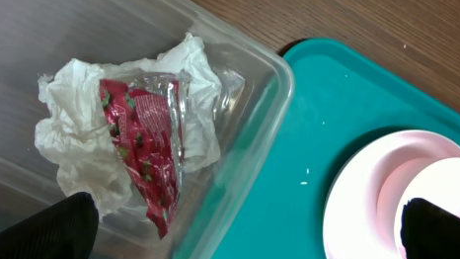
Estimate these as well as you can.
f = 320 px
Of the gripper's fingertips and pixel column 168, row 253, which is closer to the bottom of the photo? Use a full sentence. Pixel column 168, row 253 is closer to the bottom edge than the gripper's fingertips.
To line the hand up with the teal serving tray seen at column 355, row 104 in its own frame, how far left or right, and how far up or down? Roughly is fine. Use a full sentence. It's 0.11 meters right and 0.08 meters down in the gripper's frame.
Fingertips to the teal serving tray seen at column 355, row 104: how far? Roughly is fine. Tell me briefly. It's 0.26 meters.
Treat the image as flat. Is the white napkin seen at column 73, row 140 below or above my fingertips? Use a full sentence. In the image, the white napkin seen at column 73, row 140 is above the fingertips.
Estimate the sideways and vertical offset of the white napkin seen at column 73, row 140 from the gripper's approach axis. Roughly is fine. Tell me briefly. Shift 0.14 meters left and 0.07 meters down.
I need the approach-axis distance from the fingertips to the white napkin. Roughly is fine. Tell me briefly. That'd be 0.14 meters.
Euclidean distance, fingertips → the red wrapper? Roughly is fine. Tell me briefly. Close to 0.16 meters.
